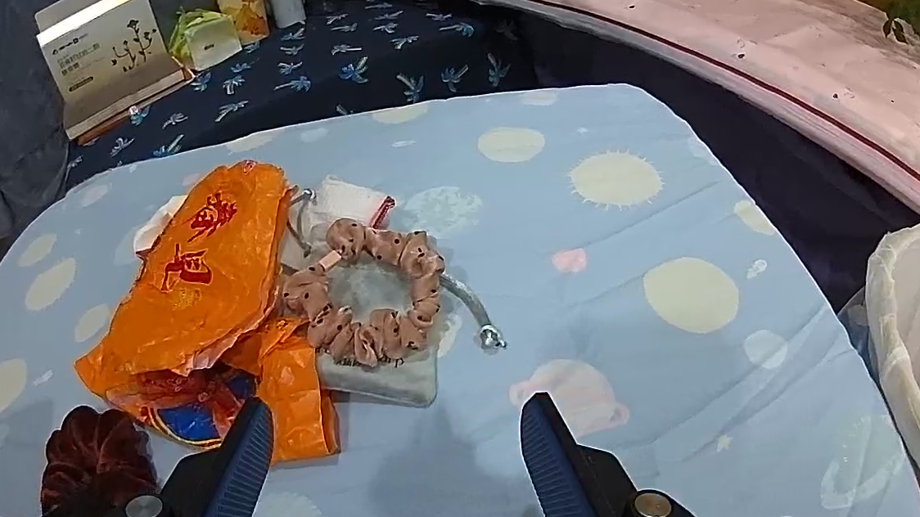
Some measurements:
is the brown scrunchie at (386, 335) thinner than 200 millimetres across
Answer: yes
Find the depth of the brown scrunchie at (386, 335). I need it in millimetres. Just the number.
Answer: 227
